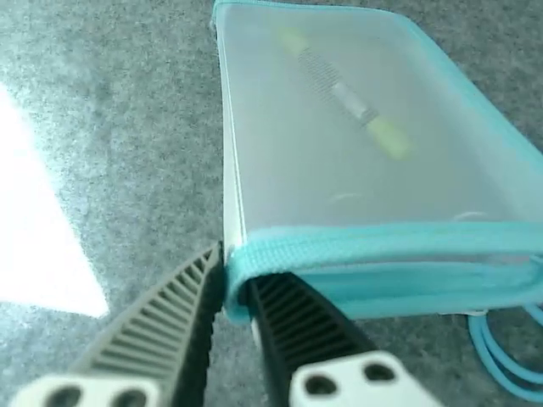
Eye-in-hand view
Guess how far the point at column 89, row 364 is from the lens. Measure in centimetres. approx. 7.9 cm
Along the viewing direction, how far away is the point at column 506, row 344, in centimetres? approx. 20.1 cm
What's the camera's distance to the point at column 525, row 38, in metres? approx. 0.247 m
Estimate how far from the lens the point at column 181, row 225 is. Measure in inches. approx. 8.6 in
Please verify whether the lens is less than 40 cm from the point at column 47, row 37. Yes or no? yes
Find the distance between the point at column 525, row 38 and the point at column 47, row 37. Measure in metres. approx. 0.312 m
